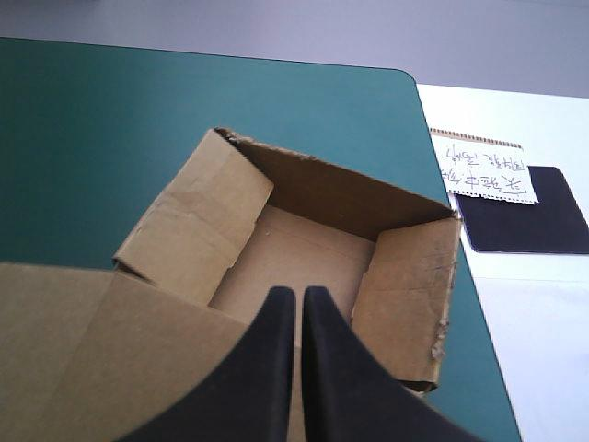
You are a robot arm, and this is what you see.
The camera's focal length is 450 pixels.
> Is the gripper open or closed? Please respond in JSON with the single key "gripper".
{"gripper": "closed"}
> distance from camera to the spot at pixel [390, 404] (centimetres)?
6.9
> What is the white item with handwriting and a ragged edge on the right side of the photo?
A piece of paper
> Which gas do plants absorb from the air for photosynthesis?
Plants absorb carbon dioxide from the air for photosynthesis.
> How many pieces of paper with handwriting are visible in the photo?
One
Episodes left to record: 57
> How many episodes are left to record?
There are 57 episodes left to record.
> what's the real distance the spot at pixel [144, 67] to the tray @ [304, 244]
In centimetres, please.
34.5
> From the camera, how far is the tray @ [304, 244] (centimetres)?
49.6
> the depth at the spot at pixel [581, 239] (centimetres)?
59.7
